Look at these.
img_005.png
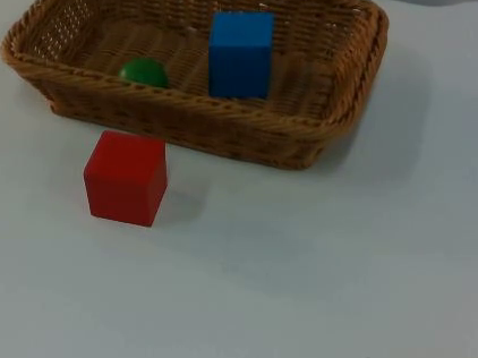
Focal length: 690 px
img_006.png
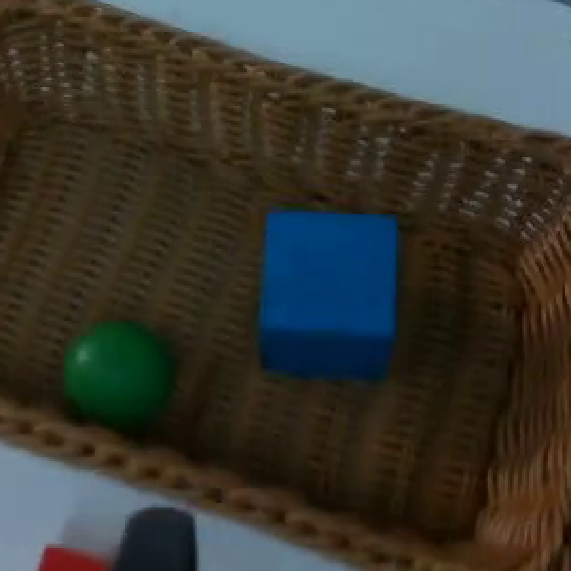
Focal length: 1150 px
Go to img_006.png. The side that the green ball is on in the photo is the left.
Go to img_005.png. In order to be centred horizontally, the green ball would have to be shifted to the right.
